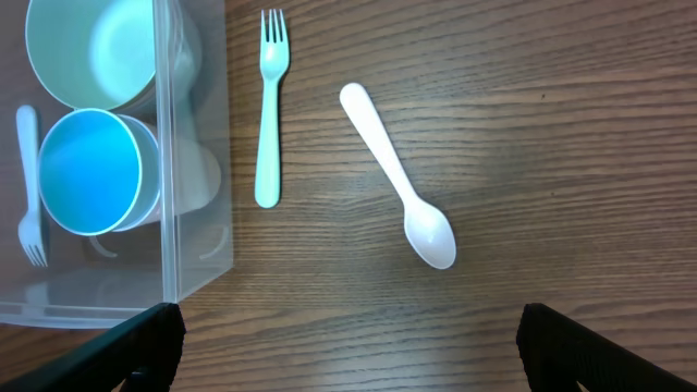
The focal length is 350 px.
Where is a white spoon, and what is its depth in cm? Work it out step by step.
Position in the image: (427, 227)
Edges: (354, 82), (446, 267)
Span in pixels = sqrt((446 - 354)^2 + (267 - 82)^2) = 207 px
True span: about 15.8 cm
Depth = focal length * true span / span in pixels = 350 * 15.8 / 207 = 26.7 cm
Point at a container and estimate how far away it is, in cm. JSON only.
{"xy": [114, 272], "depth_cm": 32.9}
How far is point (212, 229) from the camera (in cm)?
28.2
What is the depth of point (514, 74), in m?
0.261
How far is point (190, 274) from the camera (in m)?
0.231
